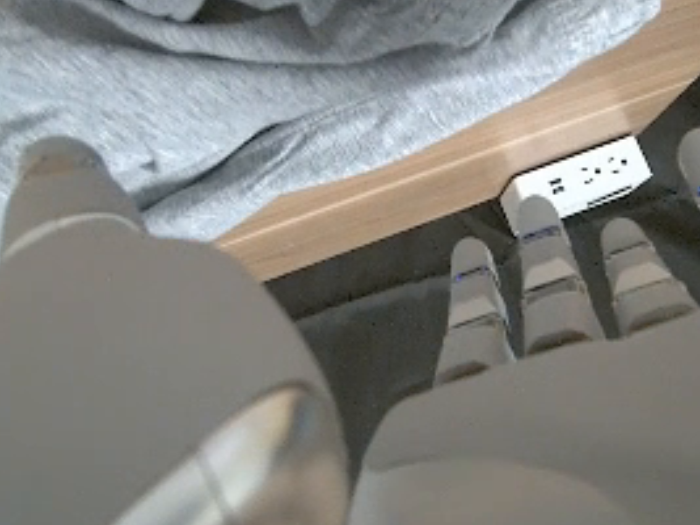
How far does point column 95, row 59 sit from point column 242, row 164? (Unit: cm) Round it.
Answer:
11
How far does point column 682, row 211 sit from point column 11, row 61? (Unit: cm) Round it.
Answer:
66
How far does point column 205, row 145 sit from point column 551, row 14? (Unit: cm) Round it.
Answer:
14
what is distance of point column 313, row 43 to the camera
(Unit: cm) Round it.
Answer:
18
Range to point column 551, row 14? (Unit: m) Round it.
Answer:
0.22
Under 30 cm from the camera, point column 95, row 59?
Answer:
Yes
